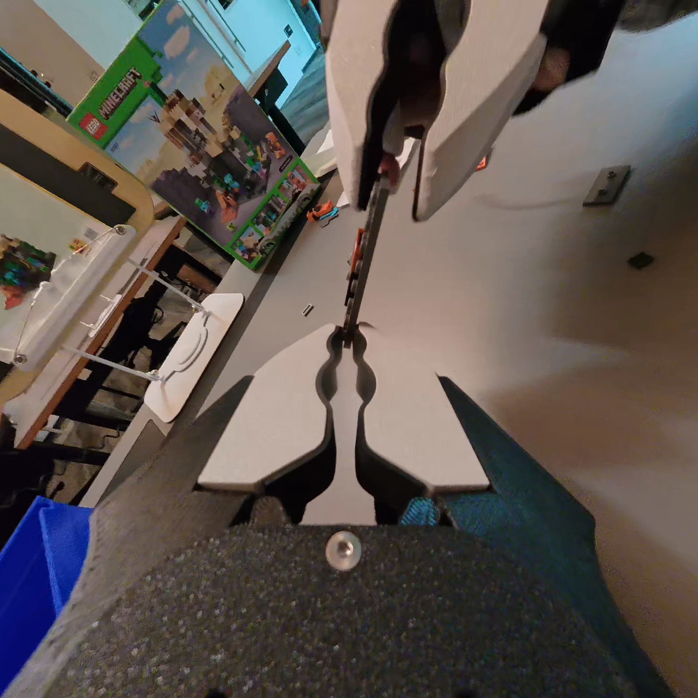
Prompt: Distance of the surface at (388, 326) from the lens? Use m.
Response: 0.268m.

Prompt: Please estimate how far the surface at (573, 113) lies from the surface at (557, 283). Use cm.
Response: 18.2cm.

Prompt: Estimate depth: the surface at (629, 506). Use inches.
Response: 5.2in.

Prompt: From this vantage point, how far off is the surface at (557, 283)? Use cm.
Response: 19.7cm.

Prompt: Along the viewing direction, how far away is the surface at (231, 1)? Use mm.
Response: 3990mm.

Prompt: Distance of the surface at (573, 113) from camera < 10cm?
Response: No.

